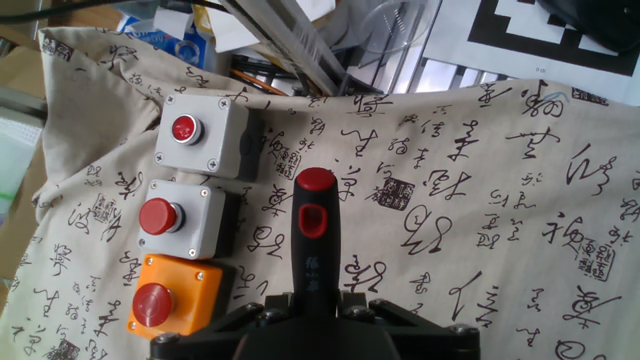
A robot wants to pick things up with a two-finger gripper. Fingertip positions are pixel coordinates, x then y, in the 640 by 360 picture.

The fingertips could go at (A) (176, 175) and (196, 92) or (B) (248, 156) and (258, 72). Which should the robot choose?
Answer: A

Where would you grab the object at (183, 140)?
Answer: [[197, 177], [208, 93]]

